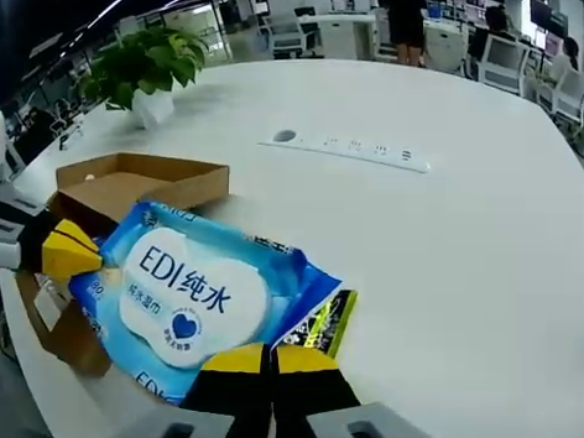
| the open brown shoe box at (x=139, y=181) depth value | 38.4 centimeters. |
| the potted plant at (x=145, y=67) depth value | 49.7 centimeters. |
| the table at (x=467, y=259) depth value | 23.9 centimeters. |
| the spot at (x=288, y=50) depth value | 276.8 centimeters. |
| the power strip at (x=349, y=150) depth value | 39.6 centimeters. |
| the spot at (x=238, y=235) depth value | 14.9 centimeters. |
